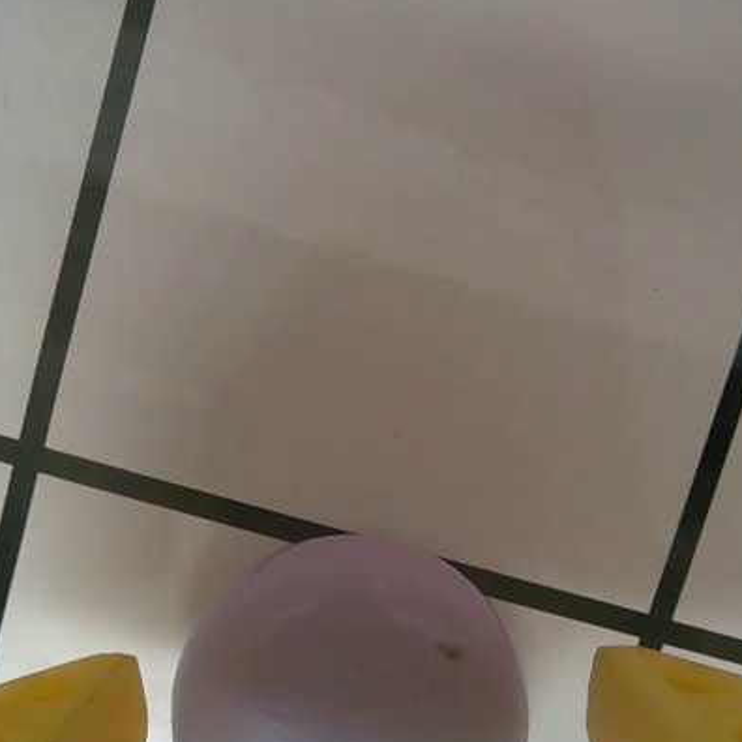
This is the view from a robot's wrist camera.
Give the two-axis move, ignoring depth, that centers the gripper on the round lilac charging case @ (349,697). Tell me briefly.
Jog 0.2cm left and 0.1cm down.
